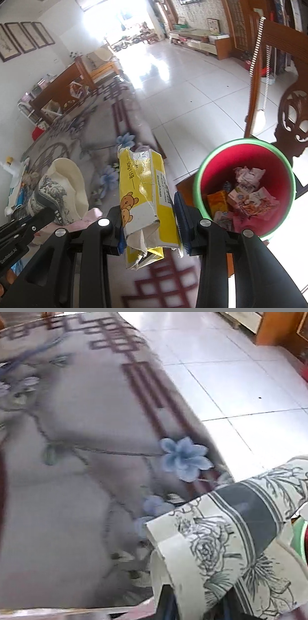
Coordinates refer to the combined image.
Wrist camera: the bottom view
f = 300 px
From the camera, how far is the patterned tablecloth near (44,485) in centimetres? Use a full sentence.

The camera depth at the patterned tablecloth near (44,485) is 29.8 cm.

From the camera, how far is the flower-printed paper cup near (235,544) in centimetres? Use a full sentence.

The camera depth at the flower-printed paper cup near (235,544) is 10.2 cm.

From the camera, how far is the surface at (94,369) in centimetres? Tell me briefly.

The camera depth at the surface at (94,369) is 44.5 cm.

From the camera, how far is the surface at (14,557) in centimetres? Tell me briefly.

The camera depth at the surface at (14,557) is 24.4 cm.

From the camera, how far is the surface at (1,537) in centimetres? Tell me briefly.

The camera depth at the surface at (1,537) is 25.6 cm.

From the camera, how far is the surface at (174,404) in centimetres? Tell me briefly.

The camera depth at the surface at (174,404) is 39.5 cm.

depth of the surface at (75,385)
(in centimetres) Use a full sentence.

From where the picture was taken, the surface at (75,385) is about 41.6 cm away.

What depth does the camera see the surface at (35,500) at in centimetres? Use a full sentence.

The surface at (35,500) appears at a camera distance of 28.5 cm.

